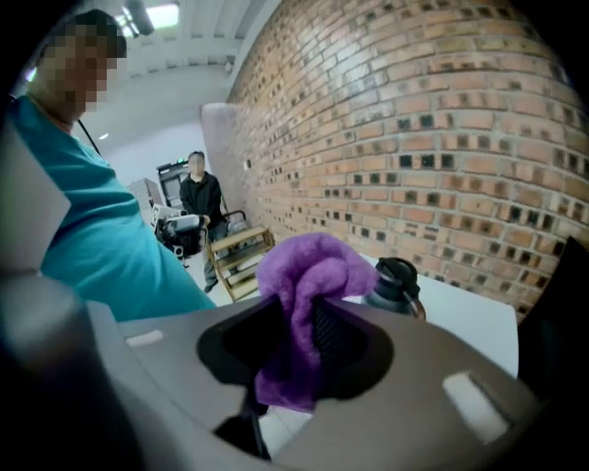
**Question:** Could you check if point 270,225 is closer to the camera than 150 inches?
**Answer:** Yes.

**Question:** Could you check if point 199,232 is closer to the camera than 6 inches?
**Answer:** No.

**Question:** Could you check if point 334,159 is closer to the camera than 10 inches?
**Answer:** No.

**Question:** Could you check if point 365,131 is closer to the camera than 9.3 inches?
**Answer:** No.

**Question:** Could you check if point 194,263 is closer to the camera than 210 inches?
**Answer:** Yes.

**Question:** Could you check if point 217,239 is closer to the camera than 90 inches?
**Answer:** Yes.

